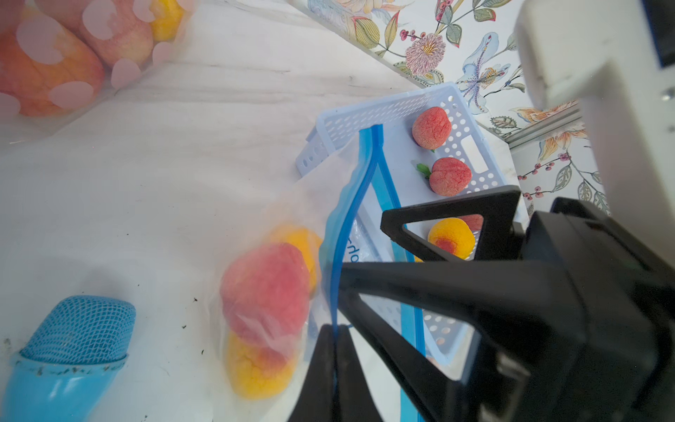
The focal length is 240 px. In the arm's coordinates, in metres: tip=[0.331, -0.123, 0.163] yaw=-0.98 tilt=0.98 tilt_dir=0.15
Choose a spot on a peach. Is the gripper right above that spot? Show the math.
Peach: at (432, 126)
Spot straight below the gripper: (246, 322)
Gap right in the image ≈ 0.253 m
Gap up in the image ≈ 0.272 m
Image right, in the arm's axes = (cos(yaw), sin(yaw)) = (cos(-0.98), sin(-0.98)) = (0.557, -0.830)
Image up, in the arm's axes = (-sin(yaw), cos(yaw)) = (0.830, 0.557)
Move = gap right × image right + gap up × image up = 0.253 × (0.557, -0.830) + 0.272 × (0.830, 0.557) = (0.367, -0.058) m
Goal = tip + move = (0.331, -0.123) + (0.367, -0.058) = (0.698, -0.181) m
Distance to move = √(0.367² + (-0.058)²) = 0.372 m
Lined up (within 0.02 m)? 0.372 ≥ 0.02, so no
